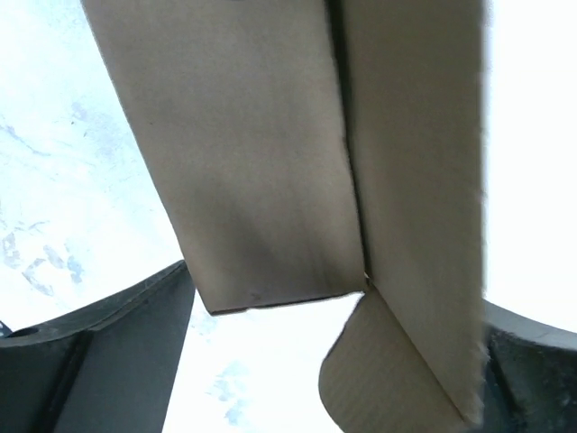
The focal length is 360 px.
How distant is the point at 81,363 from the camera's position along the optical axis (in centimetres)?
7.0

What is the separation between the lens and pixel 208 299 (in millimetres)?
127

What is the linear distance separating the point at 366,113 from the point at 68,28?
0.565ft

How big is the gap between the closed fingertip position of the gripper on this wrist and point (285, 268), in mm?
29

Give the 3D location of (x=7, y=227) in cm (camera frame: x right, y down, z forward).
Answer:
(-17.6, 0.3, 21.4)

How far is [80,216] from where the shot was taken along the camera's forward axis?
215 mm

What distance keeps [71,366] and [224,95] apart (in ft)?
0.230

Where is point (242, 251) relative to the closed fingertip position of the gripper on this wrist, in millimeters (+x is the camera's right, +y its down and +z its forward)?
(-16, -8, -33)

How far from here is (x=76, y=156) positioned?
20.0cm

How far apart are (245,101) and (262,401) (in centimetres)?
26.7

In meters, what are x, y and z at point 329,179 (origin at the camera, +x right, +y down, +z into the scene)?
(0.010, -0.012, 0.105)

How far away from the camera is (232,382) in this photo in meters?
0.279

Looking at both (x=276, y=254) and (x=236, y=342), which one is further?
(x=236, y=342)

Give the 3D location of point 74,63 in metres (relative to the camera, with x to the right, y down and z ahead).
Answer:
(-0.114, -0.081, 0.180)

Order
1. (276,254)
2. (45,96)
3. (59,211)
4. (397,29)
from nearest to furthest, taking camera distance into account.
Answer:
(397,29) < (276,254) < (45,96) < (59,211)

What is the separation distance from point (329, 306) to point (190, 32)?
20.6 cm

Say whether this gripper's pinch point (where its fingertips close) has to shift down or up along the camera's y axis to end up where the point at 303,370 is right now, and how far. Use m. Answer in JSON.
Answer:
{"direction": "down", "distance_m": 0.099}

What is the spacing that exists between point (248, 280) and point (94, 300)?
0.172 meters

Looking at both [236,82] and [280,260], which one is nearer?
[236,82]

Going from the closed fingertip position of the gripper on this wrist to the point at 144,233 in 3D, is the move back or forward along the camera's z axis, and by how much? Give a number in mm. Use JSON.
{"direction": "forward", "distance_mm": 72}

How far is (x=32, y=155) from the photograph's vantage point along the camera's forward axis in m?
0.198

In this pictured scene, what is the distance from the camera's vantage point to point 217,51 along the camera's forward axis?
87mm

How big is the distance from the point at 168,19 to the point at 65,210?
0.174m

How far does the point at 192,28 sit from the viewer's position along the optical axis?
84mm

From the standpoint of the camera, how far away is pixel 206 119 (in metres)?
0.095

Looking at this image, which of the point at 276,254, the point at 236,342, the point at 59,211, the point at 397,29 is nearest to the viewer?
the point at 397,29

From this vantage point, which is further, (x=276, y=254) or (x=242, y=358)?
(x=242, y=358)
